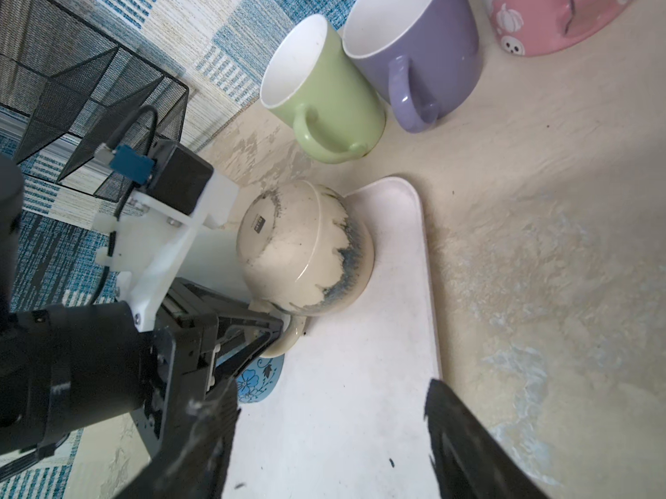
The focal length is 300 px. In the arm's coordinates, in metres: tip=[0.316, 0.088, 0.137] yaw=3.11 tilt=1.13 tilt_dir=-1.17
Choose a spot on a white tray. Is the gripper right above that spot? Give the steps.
White tray: at (349, 404)
Spot straight below the gripper: (473, 406)
Error right in the picture ≈ -0.092 m
Error up in the picture ≈ 0.000 m
Picture right, in the arm's axes = (cos(yaw), sin(yaw)) = (cos(3.11), sin(3.11)) = (-1.000, 0.032)
Picture up, in the arm's axes = (-sin(yaw), cos(yaw)) = (-0.032, -1.000)
Move = error right · picture right + error up · picture up = -0.092 · (-1.000, 0.032) + 0.000 · (-0.032, -1.000) = (0.092, -0.003) m
Goal = tip + move = (0.316, 0.088) + (0.092, -0.003) = (0.408, 0.085) m
Distance to move = √(0.092² + (-0.003)²) = 0.092 m
Lined up (within 0.02 m)? 0.092 ≥ 0.02, so no
